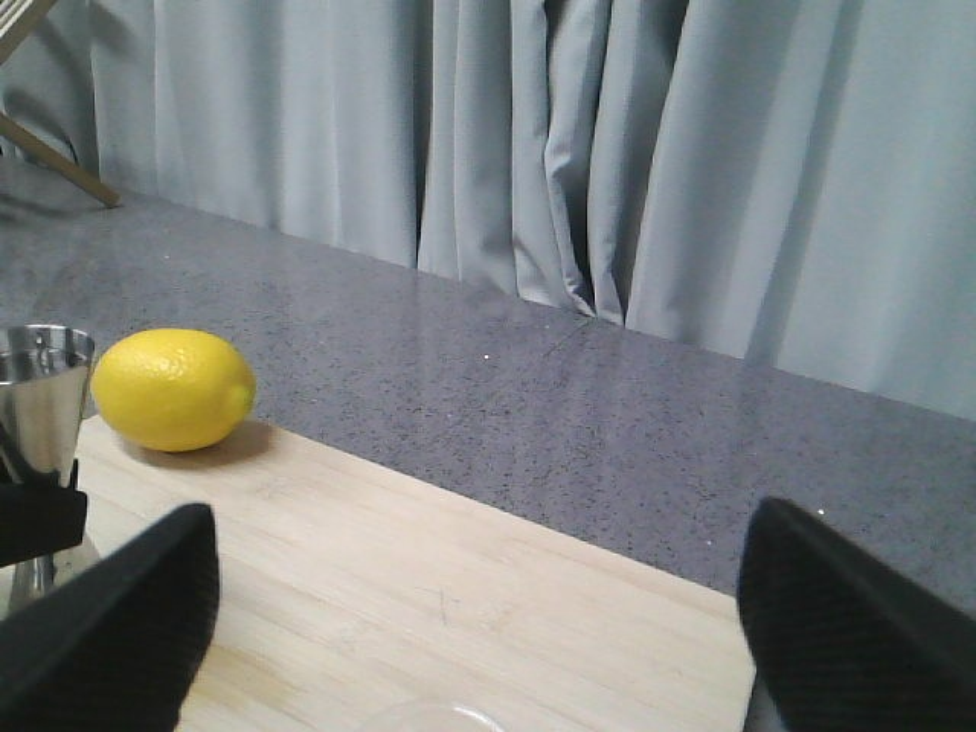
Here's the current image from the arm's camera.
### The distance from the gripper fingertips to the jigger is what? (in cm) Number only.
22.3

